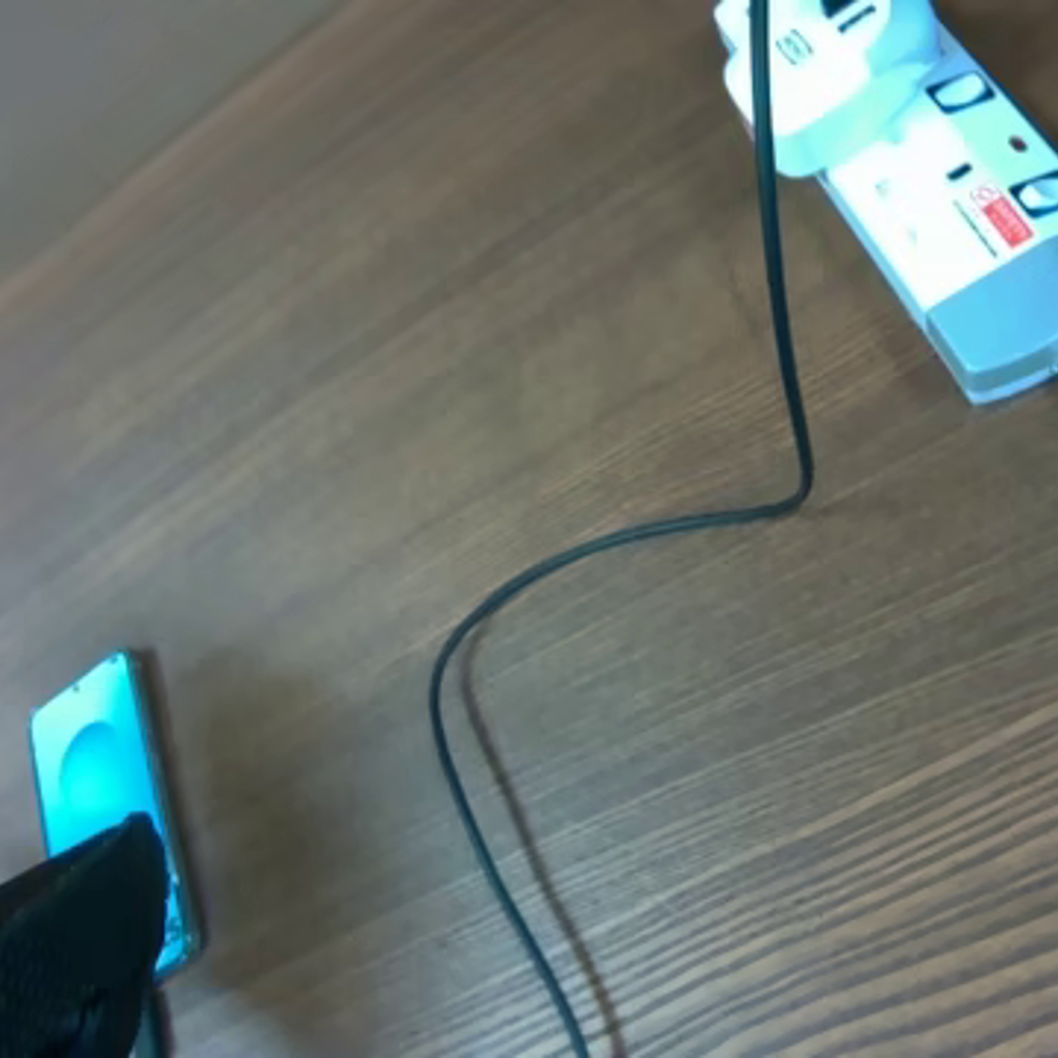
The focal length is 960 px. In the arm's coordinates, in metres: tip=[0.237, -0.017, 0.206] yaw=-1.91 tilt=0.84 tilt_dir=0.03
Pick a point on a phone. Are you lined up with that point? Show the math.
Phone: at (89, 730)
Going straight down, the gripper lands at: (904, 870)
Offset right in the picture ≈ -0.354 m
Offset up in the picture ≈ 0.056 m
Picture right, in the arm's axes = (cos(yaw), sin(yaw)) = (cos(-1.91), sin(-1.91)) = (-0.333, -0.943)
Picture up, in the arm's axes = (-sin(yaw), cos(yaw)) = (0.943, -0.333)
Move = offset right × picture right + offset up × picture up = -0.354 × (-0.333, -0.943) + 0.056 × (0.943, -0.333) = (0.171, 0.315) m
Target = tip + move = (0.237, -0.017) + (0.171, 0.315) = (0.408, 0.298) m
Distance to move = √(0.171² + 0.315²) = 0.358 m
Lined up (within 0.02 m)? 0.358 ≥ 0.02, so no
